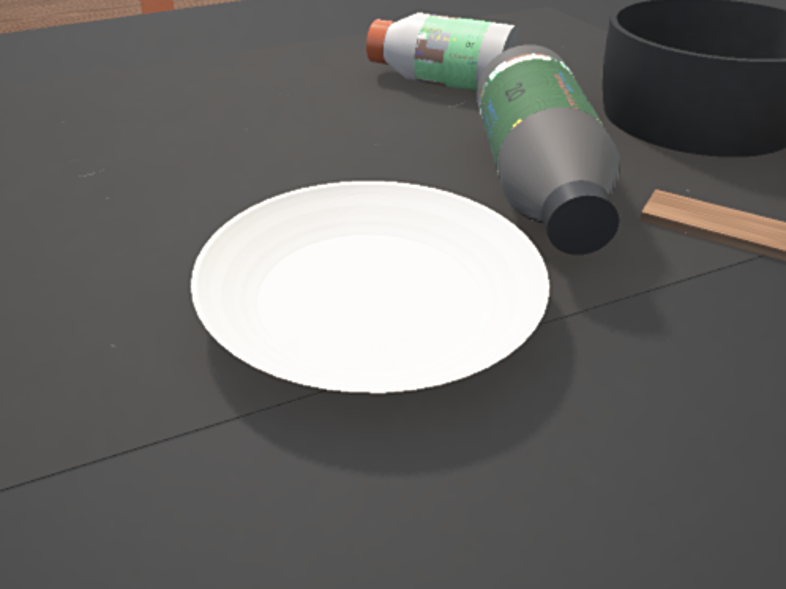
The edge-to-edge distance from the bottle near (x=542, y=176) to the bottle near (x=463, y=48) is 4.3 cm.
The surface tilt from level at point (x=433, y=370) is 31 deg.
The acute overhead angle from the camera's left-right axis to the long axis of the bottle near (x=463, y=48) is 24 deg.
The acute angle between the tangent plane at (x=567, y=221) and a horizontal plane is 90 deg.
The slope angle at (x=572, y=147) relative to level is 26 deg.
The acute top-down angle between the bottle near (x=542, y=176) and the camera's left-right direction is 89 deg.
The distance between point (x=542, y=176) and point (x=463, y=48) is 18.5 cm.
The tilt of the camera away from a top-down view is 53 deg.
